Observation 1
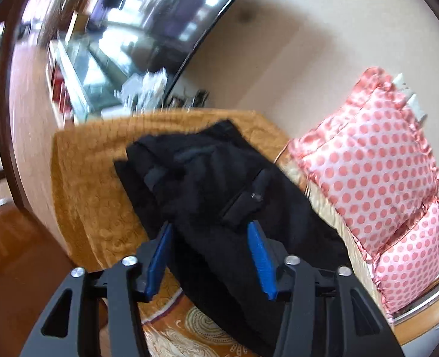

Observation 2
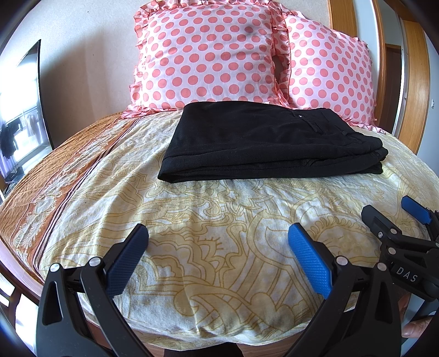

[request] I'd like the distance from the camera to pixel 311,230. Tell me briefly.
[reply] Pixel 311,230 sits 11.3 cm from the camera.
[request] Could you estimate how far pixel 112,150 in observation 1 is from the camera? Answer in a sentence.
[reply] The distance between the camera and pixel 112,150 in observation 1 comes out to 14.8 cm.
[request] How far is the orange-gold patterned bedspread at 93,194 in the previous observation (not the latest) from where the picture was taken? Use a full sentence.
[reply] The scene depth at the orange-gold patterned bedspread at 93,194 in the previous observation (not the latest) is 11.7 cm.
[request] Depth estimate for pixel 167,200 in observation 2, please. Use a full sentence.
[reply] Pixel 167,200 in observation 2 lies at roughly 14.5 cm from the camera.
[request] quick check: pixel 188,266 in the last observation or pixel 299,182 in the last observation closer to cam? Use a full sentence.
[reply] Comparing pixel 188,266 in the last observation with pixel 299,182 in the last observation, the nearer to the camera is pixel 188,266 in the last observation.
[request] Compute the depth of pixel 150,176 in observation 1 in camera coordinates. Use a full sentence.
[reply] The picture puts pixel 150,176 in observation 1 at a depth of 14.4 cm.
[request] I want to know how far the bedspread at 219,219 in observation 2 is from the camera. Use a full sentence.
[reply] The scene depth at the bedspread at 219,219 in observation 2 is 12.9 cm.
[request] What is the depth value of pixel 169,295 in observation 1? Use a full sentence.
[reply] Measured from the camera, pixel 169,295 in observation 1 is 10.6 cm away.
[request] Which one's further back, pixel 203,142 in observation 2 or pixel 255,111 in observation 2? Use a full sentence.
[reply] Of pixel 203,142 in observation 2 and pixel 255,111 in observation 2, the one farther from the camera is pixel 255,111 in observation 2.
